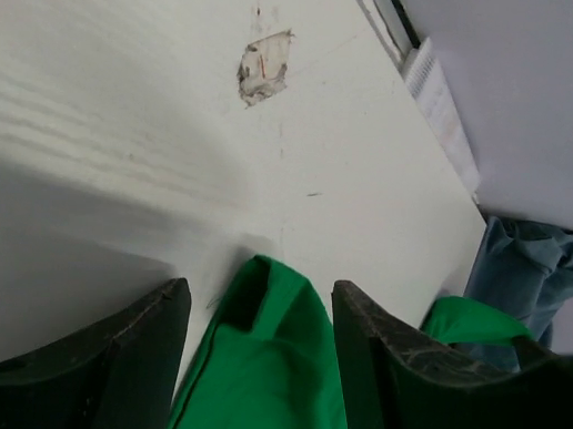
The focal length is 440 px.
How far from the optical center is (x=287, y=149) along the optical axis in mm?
180

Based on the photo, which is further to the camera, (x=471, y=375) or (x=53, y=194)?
(x=53, y=194)

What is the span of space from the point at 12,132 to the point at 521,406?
0.341ft

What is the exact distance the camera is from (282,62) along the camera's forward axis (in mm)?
162

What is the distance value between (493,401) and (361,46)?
0.188 meters

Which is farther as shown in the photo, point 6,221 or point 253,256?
point 253,256

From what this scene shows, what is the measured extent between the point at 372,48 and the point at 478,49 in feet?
0.362

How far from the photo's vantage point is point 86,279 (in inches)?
4.65

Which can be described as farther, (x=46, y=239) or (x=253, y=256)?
(x=253, y=256)

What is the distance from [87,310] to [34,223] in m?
0.032

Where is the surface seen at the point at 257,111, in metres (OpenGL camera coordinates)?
(-0.011, 0.037, -0.158)

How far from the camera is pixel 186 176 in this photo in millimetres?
139

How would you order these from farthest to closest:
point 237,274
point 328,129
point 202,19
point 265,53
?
point 328,129
point 237,274
point 265,53
point 202,19

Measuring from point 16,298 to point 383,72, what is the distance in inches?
7.74

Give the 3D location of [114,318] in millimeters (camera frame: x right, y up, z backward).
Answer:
(-42, -25, -103)

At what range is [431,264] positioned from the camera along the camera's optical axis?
440mm

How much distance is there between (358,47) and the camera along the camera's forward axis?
202 millimetres

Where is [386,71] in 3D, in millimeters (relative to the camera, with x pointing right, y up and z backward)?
(52, 74, -232)

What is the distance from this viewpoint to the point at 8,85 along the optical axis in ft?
0.297

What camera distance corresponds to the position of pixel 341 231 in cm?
24.3

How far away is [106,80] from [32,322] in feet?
0.211

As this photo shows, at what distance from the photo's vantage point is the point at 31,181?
99 millimetres

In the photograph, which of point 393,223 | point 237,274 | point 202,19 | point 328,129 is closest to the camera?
point 202,19
